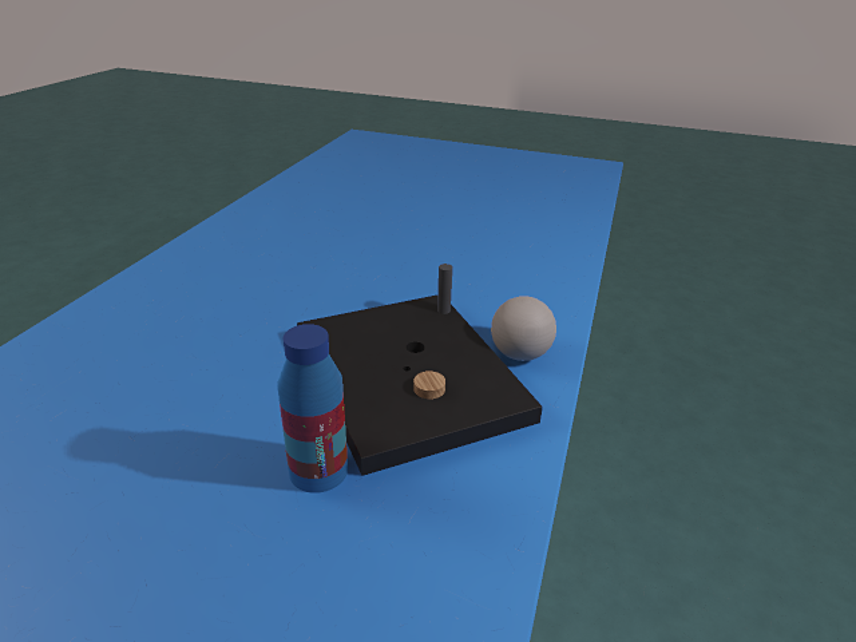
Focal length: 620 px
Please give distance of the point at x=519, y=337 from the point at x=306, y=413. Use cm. 23.3 cm.
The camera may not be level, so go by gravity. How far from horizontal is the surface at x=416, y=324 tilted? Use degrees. 0°.
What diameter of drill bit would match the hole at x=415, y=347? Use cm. 1.8 cm.
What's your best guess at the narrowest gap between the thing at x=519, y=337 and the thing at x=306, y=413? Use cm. 18.7 cm.
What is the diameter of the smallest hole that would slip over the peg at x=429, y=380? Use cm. 2.8 cm.
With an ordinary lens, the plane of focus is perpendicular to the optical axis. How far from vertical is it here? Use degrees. 33°.
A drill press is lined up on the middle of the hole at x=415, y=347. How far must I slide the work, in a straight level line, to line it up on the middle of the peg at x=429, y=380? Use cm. 6.5 cm.
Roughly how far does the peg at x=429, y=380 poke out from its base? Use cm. 0.9 cm.
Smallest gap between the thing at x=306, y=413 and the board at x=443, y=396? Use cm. 0.7 cm.
